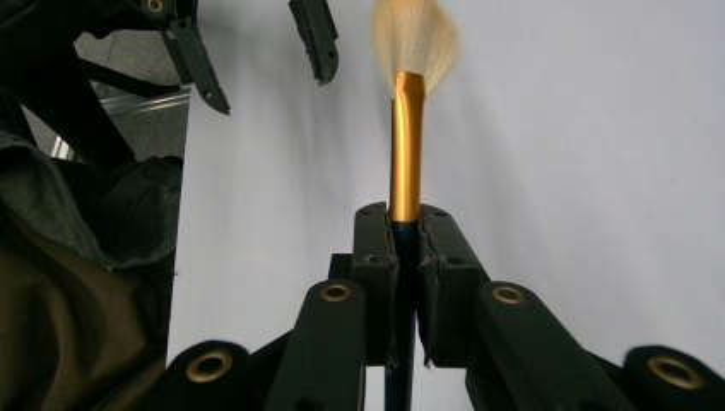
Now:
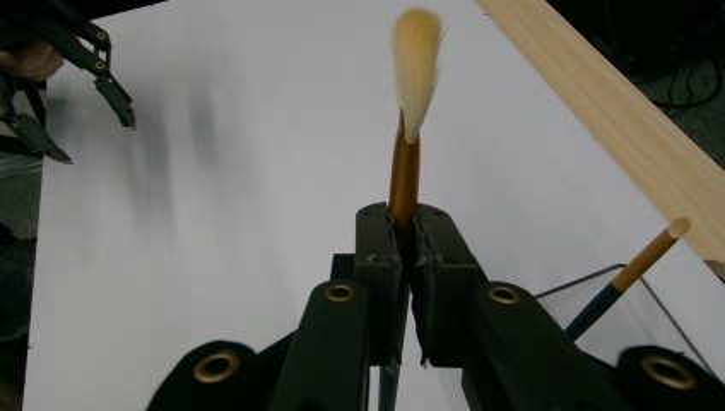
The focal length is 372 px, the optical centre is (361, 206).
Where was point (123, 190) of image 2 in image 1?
[288, 106]
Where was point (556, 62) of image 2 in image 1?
out of view
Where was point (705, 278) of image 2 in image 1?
out of view
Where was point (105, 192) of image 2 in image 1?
[265, 106]
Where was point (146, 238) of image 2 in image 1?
[318, 166]
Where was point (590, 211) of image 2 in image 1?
out of view
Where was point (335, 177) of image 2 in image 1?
[580, 120]
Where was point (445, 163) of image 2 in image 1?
out of view
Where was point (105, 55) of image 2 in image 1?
out of view
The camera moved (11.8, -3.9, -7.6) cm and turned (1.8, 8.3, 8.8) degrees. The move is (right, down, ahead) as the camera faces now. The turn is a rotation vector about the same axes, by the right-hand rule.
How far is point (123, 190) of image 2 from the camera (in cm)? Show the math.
In image 1: (288, 106)
Lens distortion: small
Corrected for the turn = (288, 106) rotated by (-1.8, -8.3, -8.8) degrees = (217, 131)
Parallax in x = 217 - 123 = 94 px
Pixels from centre = 217 - 361 = -144 px
Depth = (focal length × move right - pixels from centre × move ahead) / parallax = (372 × 11.8 - (-144) × (-7.6)) / 94 = (4389.6 - 1094.4) / 94 = 3295.2 / 94 = 35.1 cm
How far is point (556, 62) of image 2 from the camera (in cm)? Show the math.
In image 1: out of view, so can't triangulate
Estimated depth ≈ 41.9 cm
